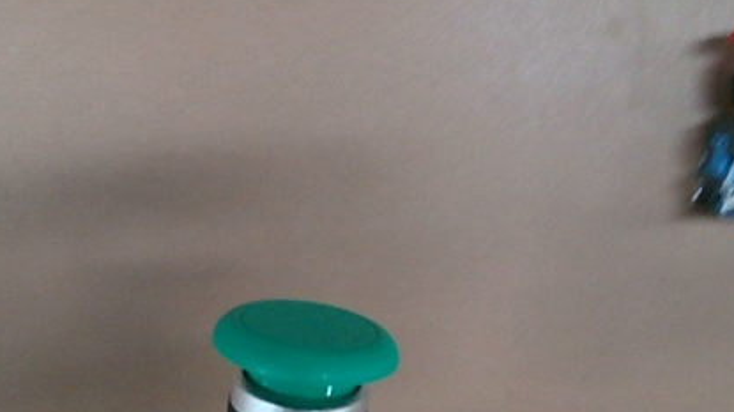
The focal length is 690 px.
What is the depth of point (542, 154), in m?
0.302
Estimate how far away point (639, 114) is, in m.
0.297
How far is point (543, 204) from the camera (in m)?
0.307
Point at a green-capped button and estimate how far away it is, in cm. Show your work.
Location: (308, 350)
Endpoints: (215, 338), (397, 364)
Size in pixels = sqrt((397 - 215)**2 + (364 - 338)**2) = 184 px
Physical size ~ 3.6 cm
Depth = focal length * physical size / size in pixels = 690 * 3.6 / 184 = 13.5 cm
